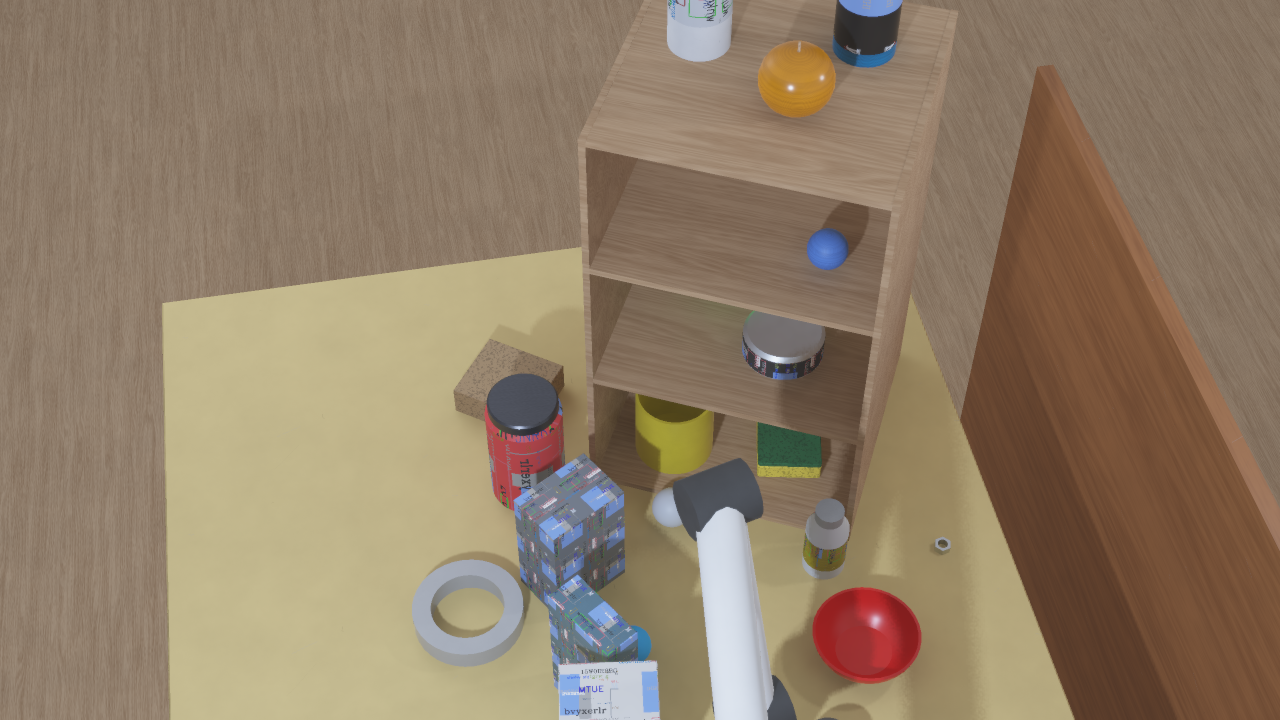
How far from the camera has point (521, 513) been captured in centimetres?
178.2

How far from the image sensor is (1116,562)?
6.908 feet

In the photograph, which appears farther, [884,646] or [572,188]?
[572,188]

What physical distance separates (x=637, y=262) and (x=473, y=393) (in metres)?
0.362

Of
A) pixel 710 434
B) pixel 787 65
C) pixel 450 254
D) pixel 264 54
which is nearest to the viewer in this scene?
pixel 787 65

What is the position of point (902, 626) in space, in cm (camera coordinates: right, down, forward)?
(26.9, 27.3, 183.3)

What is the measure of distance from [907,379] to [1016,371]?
35.2cm

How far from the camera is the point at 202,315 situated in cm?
213.4

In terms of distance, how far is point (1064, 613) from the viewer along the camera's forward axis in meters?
2.313

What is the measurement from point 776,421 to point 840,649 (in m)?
0.245

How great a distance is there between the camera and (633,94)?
5.360ft

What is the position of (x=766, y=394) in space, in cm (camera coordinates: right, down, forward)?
(12.9, 3.5, 183.2)

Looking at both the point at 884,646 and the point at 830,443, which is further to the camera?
the point at 830,443

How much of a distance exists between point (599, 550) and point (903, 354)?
483mm

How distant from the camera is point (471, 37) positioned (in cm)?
371.1

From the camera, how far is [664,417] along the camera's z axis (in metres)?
2.019

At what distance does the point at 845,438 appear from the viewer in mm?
1797

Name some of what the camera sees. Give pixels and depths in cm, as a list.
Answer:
- can (782, 346): 182.8 cm
